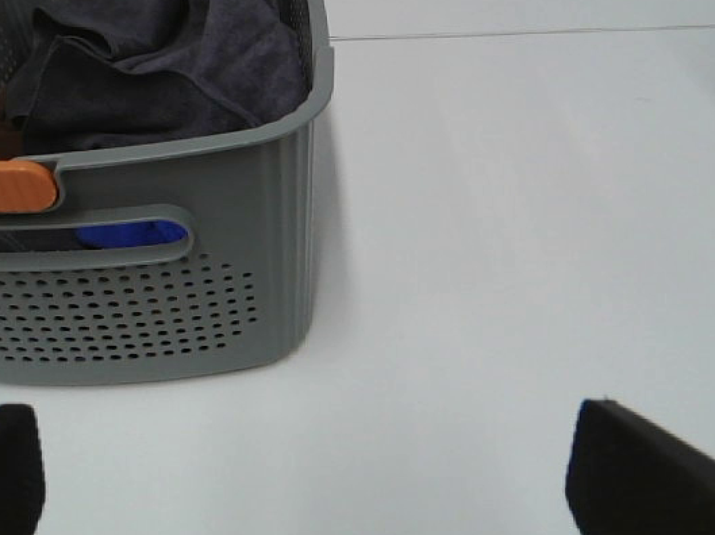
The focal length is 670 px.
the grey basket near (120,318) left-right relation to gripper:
left
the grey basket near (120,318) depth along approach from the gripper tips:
22.9 cm
